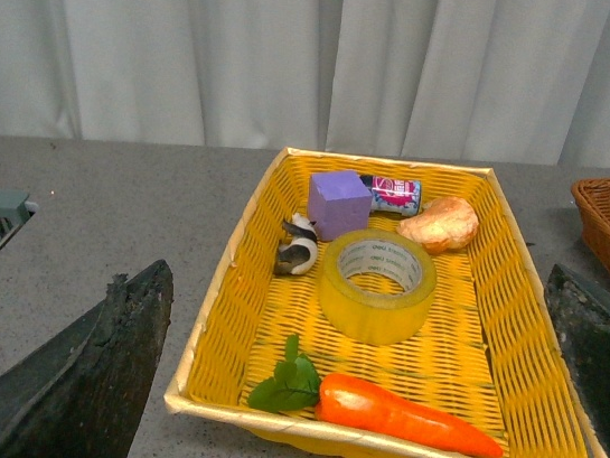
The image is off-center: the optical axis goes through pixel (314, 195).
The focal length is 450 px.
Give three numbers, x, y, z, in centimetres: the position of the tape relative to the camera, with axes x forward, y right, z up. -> (39.7, 5.3, -10.9)
